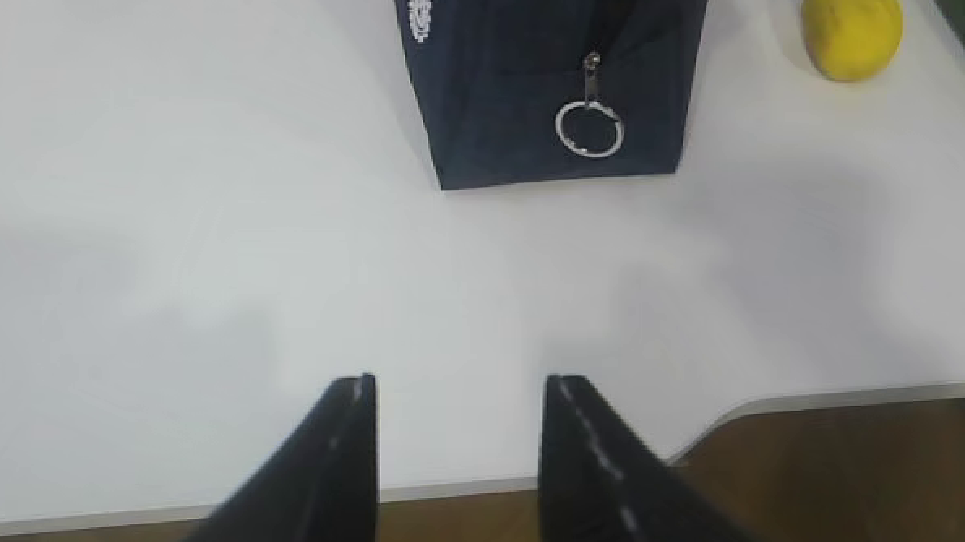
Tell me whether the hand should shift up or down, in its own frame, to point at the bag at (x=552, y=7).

up

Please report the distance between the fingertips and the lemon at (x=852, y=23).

40.4 cm

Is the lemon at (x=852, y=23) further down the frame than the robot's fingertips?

no

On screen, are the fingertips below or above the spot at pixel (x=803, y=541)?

above

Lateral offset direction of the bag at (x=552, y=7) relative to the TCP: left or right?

right

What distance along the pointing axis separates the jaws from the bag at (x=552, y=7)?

23.1 cm

